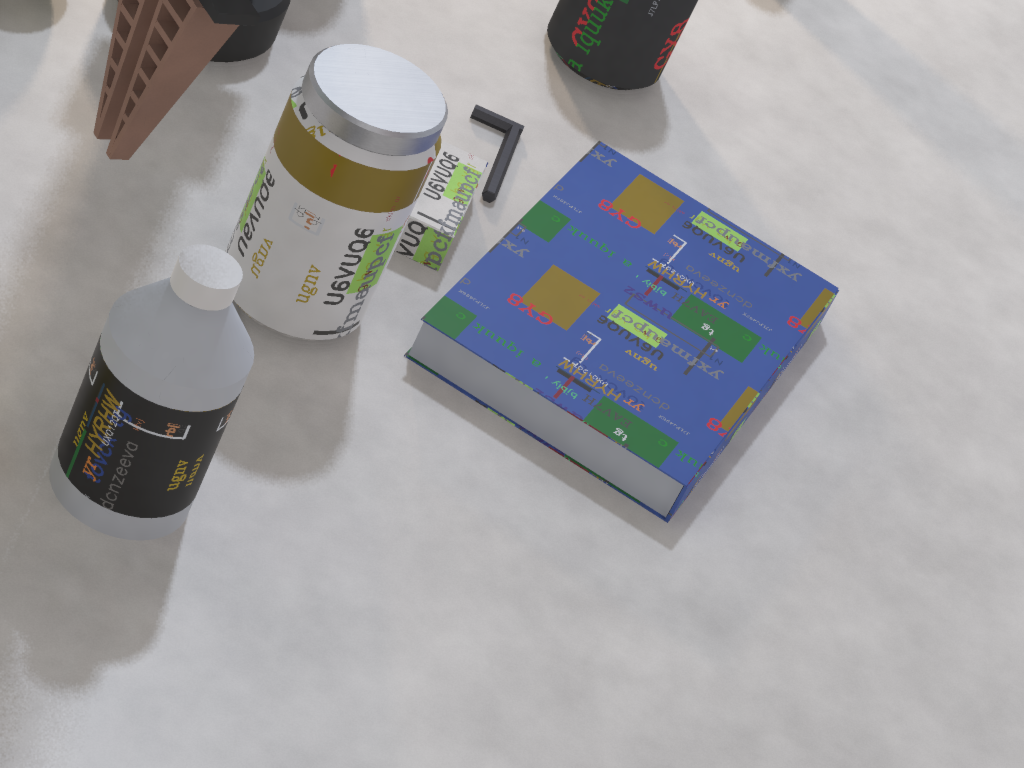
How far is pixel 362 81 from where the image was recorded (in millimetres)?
1572

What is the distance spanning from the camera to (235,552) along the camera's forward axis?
1.50m

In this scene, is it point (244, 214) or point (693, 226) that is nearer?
point (244, 214)

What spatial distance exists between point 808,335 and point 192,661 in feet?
1.64

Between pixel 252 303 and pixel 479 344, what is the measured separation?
0.393 feet

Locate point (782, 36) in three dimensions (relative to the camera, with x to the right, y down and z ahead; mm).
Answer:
(176, -226, 2055)

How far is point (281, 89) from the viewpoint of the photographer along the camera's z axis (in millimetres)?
1796

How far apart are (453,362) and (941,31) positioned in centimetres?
63.3

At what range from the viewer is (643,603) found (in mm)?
1578

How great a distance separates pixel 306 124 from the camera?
1.56 m

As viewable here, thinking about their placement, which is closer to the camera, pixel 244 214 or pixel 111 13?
pixel 244 214

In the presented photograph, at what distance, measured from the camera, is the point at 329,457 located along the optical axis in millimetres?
1572

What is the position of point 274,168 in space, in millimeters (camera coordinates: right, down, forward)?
(-119, -108, 1585)

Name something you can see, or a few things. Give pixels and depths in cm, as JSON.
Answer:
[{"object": "hex key", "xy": [504, 149], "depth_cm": 182.1}, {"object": "book", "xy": [624, 328], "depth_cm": 170.0}]

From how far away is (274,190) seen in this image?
1586 millimetres

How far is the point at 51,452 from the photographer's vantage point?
149.9cm

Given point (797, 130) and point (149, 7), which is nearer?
point (149, 7)

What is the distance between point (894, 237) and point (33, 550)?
0.68m
